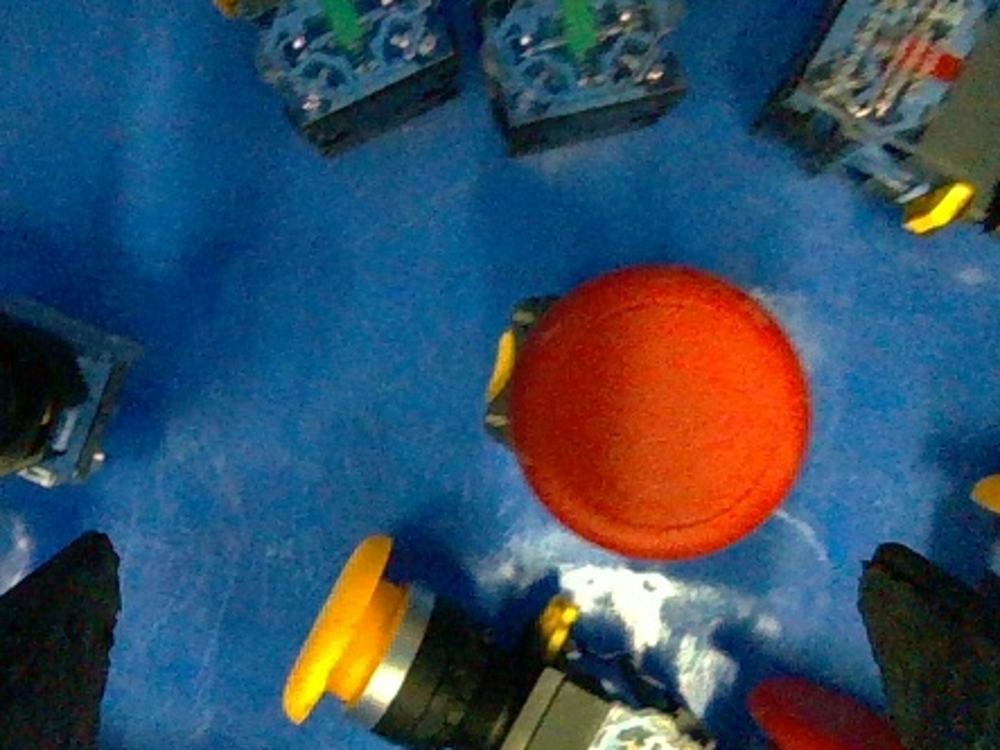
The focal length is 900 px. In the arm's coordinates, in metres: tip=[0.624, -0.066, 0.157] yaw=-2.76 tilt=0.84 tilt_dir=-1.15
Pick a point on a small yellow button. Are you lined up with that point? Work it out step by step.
Small yellow button: at (348, 633)
Going straight down, the gripper lands at: (450, 597)
Gap right in the image ≈ -0.019 m
Gap up in the image ≈ -0.006 m
Image right, in the arm's axes = (cos(yaw), sin(yaw)) = (cos(-2.76), sin(-2.76)) = (-0.928, -0.372)
Image up, in the arm's axes = (-sin(yaw), cos(yaw)) = (0.372, -0.928)
Move = gap right × image right + gap up × image up = -0.019 × (-0.928, -0.372) + (-0.006) × (0.372, -0.928) = (0.015, 0.013) m
New position = tip + move = (0.624, -0.066) + (0.015, 0.013) = (0.639, -0.053) m
Length of the move = √(0.015² + 0.013²) = 0.01985 m
Lined up (within 0.02 m)? 0.01985 < 0.02, so yes
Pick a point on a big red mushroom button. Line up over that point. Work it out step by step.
Big red mushroom button: at (655, 412)
Going straight down, the gripper lands at: (450, 597)
Gap right in the image ≈ 0.024 m
Gap up in the image ≈ 0.019 m
Image right, in the arm's axes = (cos(yaw), sin(yaw)) = (cos(-2.76), sin(-2.76)) = (-0.928, -0.372)
Image up, in the arm's axes = (-sin(yaw), cos(yaw)) = (0.372, -0.928)
Move = gap right × image right + gap up × image up = 0.024 × (-0.928, -0.372) + 0.019 × (0.372, -0.928) = (-0.015, -0.027) m
New position = tip + move = (0.624, -0.066) + (-0.015, -0.027) = (0.609, -0.093) m
Length of the move = √((-0.015)² + (-0.027)²) = 0.031 m
Lined up before moving (within 0.02 m)? 0.031 ≥ 0.02, so no
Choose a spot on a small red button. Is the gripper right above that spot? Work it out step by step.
Small red button: at (834, 748)
Going straight down, the gripper lands at: (450, 597)
Gap right in the image ≈ 0.066 m
Gap up in the image ≈ -0.026 m
Image right, in the arm's axes = (cos(yaw), sin(yaw)) = (cos(-2.76), sin(-2.76)) = (-0.928, -0.372)
Image up, in the arm's axes = (-sin(yaw), cos(yaw)) = (0.372, -0.928)
Move = gap right × image right + gap up × image up = 0.066 × (-0.928, -0.372) + (-0.026) × (0.372, -0.928) = (-0.071, 0.000) m
New position = tip + move = (0.624, -0.066) + (-0.071, 0.000) = (0.553, -0.066) m
Length of the move = √((-0.071)² + 0.000²) = 0.071 m
Lined up (within 0.02 m)? 0.071 ≥ 0.02, so no
